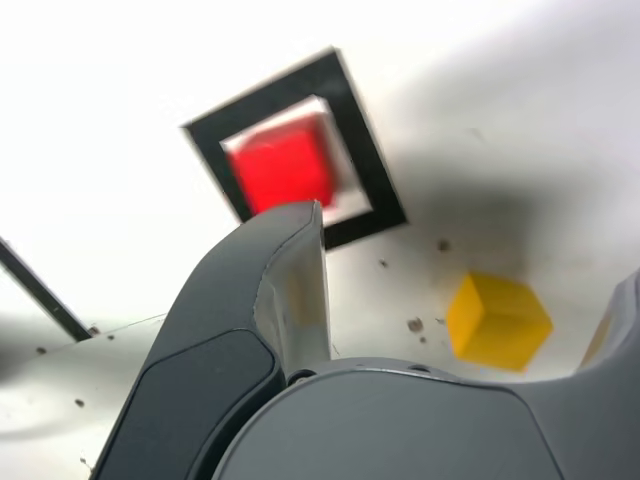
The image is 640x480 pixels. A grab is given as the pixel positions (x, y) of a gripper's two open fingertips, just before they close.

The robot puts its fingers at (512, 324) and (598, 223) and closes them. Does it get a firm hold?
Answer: No

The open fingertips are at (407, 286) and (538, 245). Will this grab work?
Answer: No

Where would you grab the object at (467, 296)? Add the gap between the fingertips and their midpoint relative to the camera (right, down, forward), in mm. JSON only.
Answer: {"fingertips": [[431, 333], [555, 294]], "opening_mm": 76, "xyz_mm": [108, 46, 242]}

